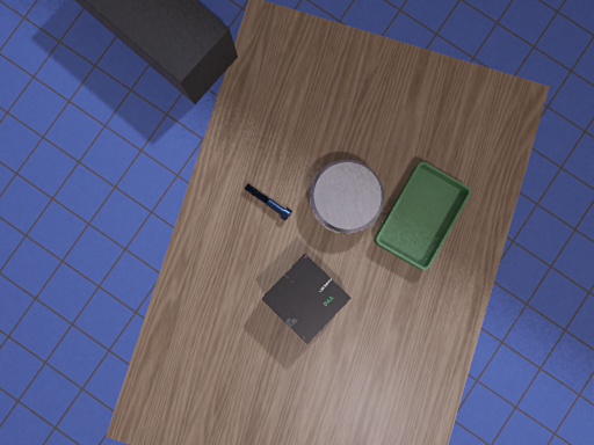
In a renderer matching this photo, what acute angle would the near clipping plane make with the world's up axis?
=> 86 deg
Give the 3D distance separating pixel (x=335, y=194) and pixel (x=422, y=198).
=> 4.4 in
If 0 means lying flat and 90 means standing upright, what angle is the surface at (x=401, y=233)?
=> 0 deg
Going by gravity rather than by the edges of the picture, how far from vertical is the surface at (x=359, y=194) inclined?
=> 90 deg
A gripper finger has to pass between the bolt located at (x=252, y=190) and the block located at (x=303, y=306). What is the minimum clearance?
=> 1.8 in
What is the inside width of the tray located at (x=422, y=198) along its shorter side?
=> 2.6 in
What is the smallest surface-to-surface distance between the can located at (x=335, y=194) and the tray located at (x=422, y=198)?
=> 0.5 in
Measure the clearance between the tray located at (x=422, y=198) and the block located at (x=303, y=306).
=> 2.6 in
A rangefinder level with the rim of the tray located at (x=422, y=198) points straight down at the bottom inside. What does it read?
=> 0.7 in
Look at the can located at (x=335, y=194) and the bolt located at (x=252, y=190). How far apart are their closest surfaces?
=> 0.9 in
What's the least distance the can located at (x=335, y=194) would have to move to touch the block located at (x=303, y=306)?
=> 1.5 in
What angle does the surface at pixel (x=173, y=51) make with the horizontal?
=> 0 deg
